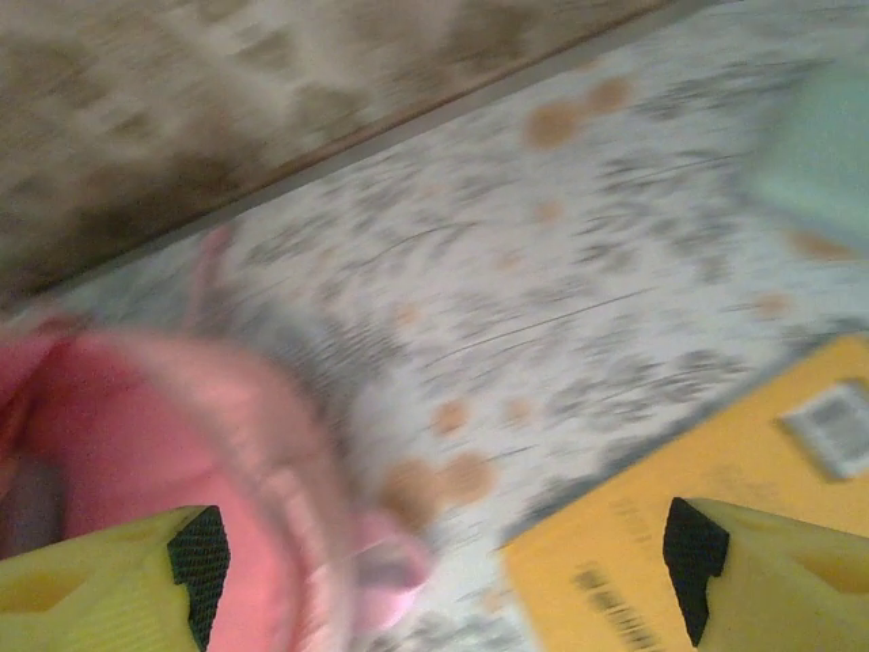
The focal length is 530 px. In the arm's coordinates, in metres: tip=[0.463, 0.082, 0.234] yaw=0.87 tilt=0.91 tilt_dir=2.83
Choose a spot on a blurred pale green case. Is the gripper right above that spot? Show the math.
Blurred pale green case: pixel (823, 150)
Going straight down, the gripper lands at: (622, 528)
Gap right in the picture ≈ 0.120 m
Gap up in the picture ≈ 0.162 m
Picture right, in the arm's axes = (cos(yaw), sin(yaw)) = (cos(0.87), sin(0.87)) = (0.645, 0.764)
Picture up, in the arm's axes = (-sin(yaw), cos(yaw)) = (-0.764, 0.645)
Move = gap right * picture right + gap up * picture up = 0.120 * (0.645, 0.764) + 0.162 * (-0.764, 0.645) = (-0.046, 0.196) m
New position = tip + move = (0.463, 0.082) + (-0.046, 0.196) = (0.417, 0.278) m
Length of the move = sqrt((-0.046)^2 + 0.196^2) = 0.201 m
Lined up (within 0.02 m)? 0.201 >= 0.02, so no
